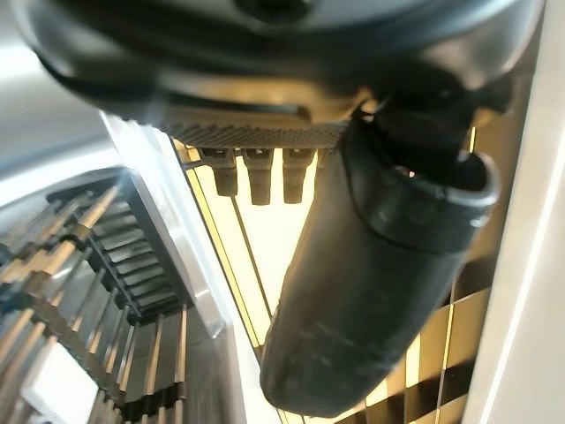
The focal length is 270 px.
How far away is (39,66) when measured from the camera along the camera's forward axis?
0.25 metres

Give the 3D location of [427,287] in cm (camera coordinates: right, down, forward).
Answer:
(2.9, 1.4, 5.7)

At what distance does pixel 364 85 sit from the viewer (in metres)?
0.05

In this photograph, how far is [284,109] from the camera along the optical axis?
2.16 inches

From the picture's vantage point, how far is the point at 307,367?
0.07 m

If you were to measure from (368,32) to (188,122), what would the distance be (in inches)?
1.66

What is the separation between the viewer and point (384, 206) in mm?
52

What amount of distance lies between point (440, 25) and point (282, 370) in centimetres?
8.7

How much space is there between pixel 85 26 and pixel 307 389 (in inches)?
3.67

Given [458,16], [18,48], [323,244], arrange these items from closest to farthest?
[458,16] → [323,244] → [18,48]

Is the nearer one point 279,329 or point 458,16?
point 458,16

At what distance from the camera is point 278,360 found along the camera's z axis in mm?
79

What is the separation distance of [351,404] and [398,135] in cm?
7.1

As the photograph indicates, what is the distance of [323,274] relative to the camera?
62 mm

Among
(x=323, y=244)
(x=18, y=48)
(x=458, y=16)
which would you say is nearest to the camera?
(x=458, y=16)

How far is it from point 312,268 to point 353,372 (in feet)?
0.10

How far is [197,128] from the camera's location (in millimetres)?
67

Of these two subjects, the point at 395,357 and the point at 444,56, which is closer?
the point at 444,56

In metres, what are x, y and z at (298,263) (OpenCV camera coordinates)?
(0.001, 0.010, 0.068)

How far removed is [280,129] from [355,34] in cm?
3.1

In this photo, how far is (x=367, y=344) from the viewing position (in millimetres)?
64

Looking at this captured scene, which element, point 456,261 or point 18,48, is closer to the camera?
point 456,261

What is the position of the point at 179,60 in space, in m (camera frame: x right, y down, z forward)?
(-0.019, -0.027, 0.045)
